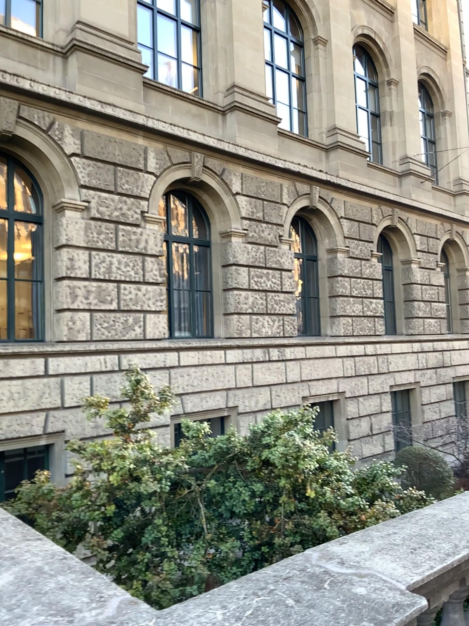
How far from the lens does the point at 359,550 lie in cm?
155

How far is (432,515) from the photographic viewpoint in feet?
6.17

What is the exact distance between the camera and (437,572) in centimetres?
147

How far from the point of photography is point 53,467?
3.42 metres

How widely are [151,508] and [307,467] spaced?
2.77 feet

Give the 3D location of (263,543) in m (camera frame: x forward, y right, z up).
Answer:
(2.82, 0.16, -1.28)

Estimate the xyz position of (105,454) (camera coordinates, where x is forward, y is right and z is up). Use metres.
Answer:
(2.59, -0.64, -0.74)

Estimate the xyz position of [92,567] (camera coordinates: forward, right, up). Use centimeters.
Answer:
(271, -73, -136)

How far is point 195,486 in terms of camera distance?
288cm

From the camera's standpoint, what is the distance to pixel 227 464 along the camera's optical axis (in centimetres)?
308

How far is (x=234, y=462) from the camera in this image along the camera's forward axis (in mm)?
3111

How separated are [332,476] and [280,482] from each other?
313 millimetres

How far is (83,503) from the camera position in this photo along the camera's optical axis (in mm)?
2758

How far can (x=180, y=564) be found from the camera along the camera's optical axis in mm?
2570
